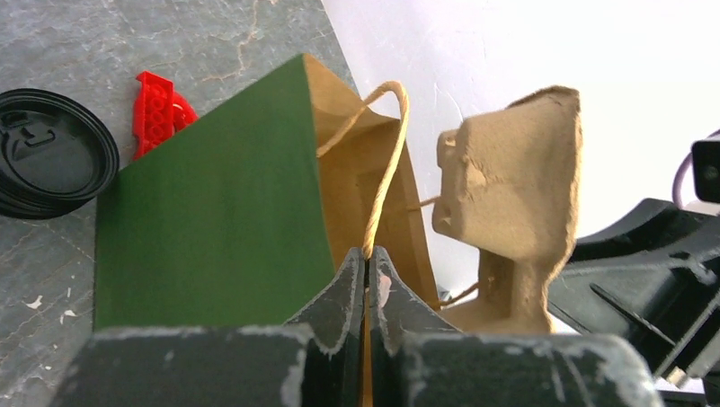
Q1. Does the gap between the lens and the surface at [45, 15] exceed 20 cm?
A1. Yes.

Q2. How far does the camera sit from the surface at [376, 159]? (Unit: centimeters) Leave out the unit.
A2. 32.2

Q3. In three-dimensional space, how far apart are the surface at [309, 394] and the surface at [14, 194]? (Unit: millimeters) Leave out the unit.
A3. 344

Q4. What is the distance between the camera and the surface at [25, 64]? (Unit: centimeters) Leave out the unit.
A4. 35.1

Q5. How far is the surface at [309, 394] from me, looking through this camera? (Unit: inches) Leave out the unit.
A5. 1.5

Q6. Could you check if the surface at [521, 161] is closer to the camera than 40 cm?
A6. Yes.

